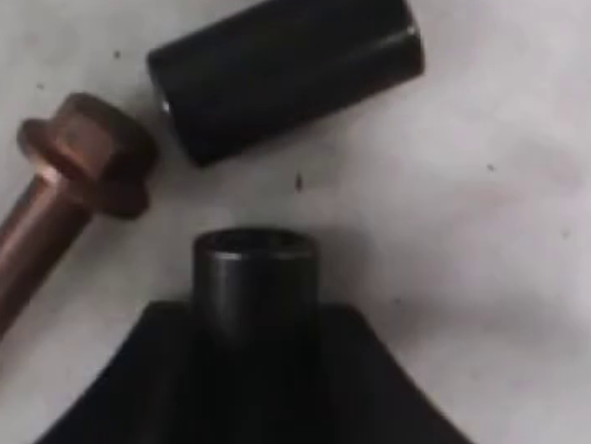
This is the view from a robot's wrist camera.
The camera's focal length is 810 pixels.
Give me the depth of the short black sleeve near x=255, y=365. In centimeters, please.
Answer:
roughly 10 centimeters
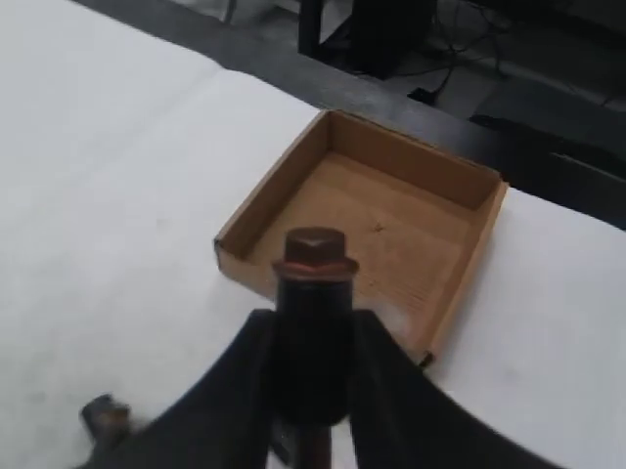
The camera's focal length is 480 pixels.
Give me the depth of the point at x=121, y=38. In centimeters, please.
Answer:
roughly 51 centimeters
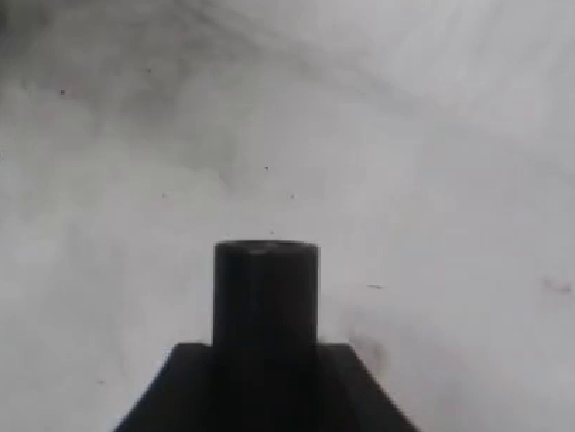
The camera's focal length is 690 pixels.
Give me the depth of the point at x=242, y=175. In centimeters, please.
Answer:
roughly 26 centimeters
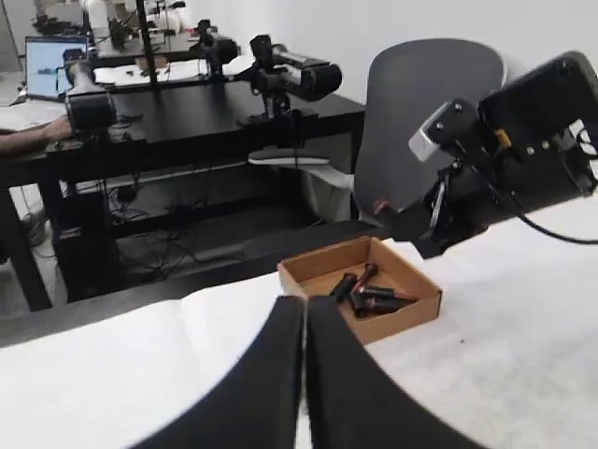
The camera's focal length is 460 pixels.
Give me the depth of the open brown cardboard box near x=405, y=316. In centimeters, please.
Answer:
roughly 53 centimeters
